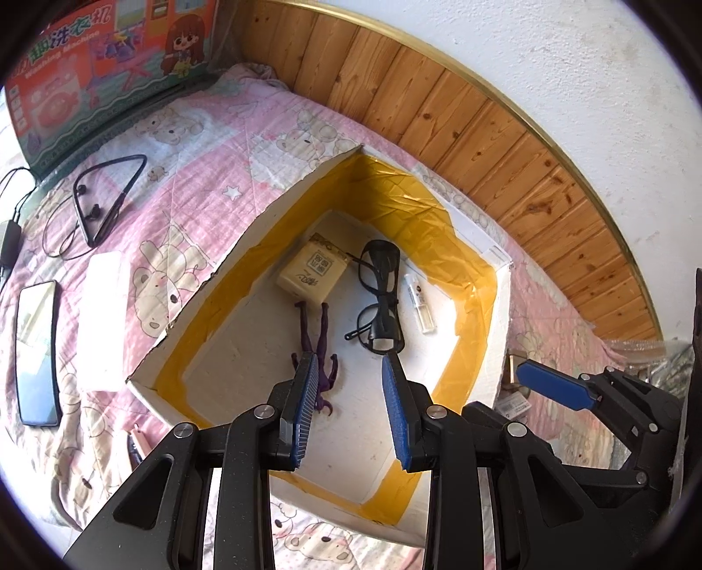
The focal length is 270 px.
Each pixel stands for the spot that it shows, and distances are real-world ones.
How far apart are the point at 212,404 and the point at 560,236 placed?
2.160ft

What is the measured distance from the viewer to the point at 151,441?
17.6 cm

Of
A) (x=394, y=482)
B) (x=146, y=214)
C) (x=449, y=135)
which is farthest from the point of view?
(x=449, y=135)

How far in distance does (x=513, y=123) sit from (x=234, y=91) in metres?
0.55

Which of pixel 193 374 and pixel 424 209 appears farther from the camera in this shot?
pixel 424 209

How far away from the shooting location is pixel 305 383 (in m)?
0.09

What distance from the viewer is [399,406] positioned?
8.1 centimetres

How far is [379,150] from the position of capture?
0.44 m

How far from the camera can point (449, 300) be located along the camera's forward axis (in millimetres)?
339

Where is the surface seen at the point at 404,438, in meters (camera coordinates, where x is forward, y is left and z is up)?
(0.069, -0.017, -0.046)

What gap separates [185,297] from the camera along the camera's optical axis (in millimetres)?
245

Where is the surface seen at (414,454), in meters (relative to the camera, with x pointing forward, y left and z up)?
(0.063, -0.019, -0.048)

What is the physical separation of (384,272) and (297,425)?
24.6 cm

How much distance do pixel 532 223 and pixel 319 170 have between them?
1.613ft

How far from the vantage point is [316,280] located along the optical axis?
10.80 inches

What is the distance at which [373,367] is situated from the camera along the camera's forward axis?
27.7 cm

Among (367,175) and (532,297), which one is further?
(532,297)

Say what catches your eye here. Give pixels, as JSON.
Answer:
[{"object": "dark phone", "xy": [37, 351]}, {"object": "white block", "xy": [105, 316]}]
